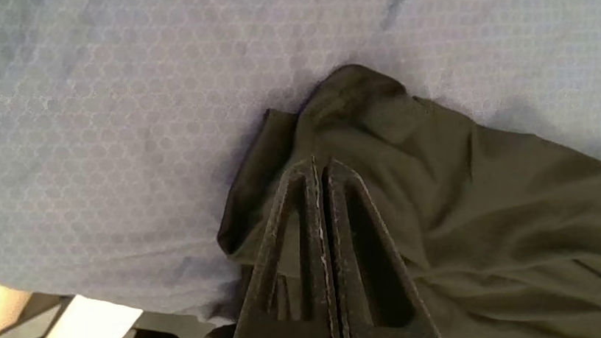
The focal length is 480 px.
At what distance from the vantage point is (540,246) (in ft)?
1.012

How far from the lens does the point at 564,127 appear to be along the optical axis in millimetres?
317

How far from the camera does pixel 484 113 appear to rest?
0.288 meters

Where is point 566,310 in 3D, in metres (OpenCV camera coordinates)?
(0.187, 0.100, 0.340)

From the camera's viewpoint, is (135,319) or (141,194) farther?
(135,319)

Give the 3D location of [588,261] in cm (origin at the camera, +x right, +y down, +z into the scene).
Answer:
(19.1, 6.2, 32.2)

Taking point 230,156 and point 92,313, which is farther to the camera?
point 92,313

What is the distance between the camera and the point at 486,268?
29.1 centimetres

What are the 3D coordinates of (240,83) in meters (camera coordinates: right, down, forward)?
(-0.031, -0.042, 0.240)

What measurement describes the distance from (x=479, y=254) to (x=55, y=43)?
25.7 cm

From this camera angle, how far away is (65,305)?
639 millimetres

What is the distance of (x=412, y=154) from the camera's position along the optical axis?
25.9 cm

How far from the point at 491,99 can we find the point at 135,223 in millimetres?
215

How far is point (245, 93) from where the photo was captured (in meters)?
0.243

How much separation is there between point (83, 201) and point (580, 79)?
0.302 meters

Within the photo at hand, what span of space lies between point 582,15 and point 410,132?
0.129 m

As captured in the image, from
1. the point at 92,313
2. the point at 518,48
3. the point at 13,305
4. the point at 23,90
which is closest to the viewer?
the point at 23,90

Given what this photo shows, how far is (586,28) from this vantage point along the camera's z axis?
0.955 feet

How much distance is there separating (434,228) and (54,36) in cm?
21.9

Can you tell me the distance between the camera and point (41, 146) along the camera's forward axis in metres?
0.223

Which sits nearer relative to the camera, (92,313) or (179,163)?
(179,163)

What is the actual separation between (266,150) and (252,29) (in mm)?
60

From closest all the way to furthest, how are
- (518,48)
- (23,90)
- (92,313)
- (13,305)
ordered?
(23,90) → (518,48) → (92,313) → (13,305)
